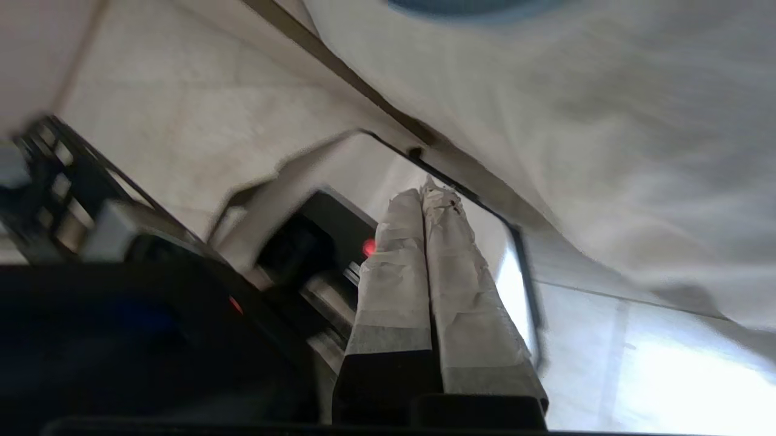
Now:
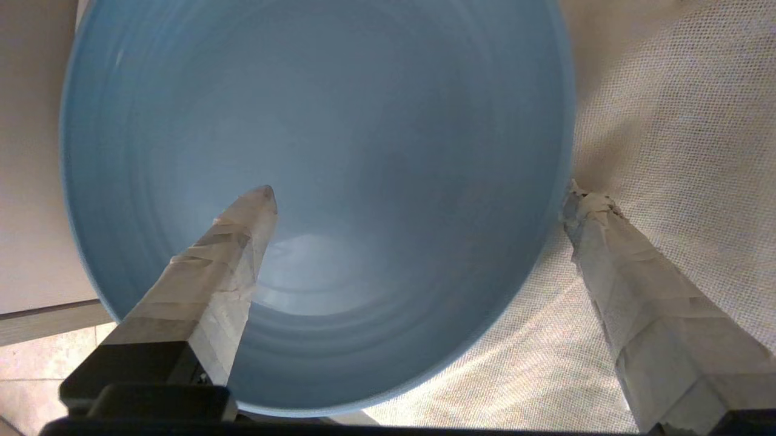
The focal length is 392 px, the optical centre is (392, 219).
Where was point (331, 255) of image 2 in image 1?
out of view
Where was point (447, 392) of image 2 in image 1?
[553, 41]
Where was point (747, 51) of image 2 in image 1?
out of view
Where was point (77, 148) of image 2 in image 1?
out of view
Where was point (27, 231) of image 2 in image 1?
out of view
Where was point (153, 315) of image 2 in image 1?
on the gripper
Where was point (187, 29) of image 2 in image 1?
out of view
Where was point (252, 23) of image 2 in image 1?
out of view
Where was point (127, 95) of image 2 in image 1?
out of view
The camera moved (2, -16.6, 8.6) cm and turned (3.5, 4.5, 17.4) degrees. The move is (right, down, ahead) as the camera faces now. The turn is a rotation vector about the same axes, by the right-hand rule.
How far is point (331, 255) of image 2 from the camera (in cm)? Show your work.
In image 1: out of view, so can't triangulate
Depth ≈ 14.9 cm
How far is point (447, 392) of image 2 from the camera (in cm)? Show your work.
In image 1: (553, 41)
Lens distortion: small
Without the rotation = (553, 41) rotated by (-3.5, -4.5, -17.4) degrees = (461, 39)
Shift in y = 39 − 392 = -353 px
Pixels from centre = 39 − 219 = -180 px
Depth = (focal length × move down − pixels from centre × move ahead) / shift = (392 × (-16.6) − (-180) × 8.6) / (-353) = (-6507.2 − (-1548)) / (-353) = -4959.2 / (-353) = 14.0 cm
